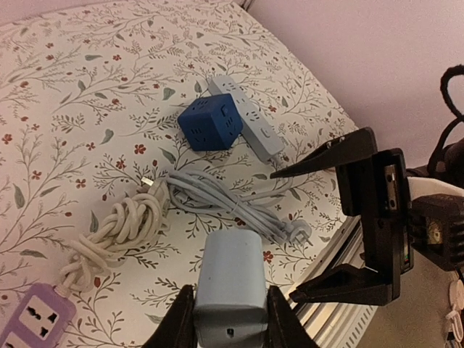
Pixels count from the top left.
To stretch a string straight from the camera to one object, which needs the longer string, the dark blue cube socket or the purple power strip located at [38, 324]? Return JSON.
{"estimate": "the dark blue cube socket"}
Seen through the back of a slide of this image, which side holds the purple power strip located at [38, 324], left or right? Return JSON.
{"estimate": "right"}
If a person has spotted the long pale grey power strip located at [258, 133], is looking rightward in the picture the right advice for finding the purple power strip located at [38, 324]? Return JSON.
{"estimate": "no"}
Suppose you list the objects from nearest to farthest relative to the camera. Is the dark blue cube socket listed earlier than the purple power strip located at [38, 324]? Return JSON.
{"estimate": "no"}
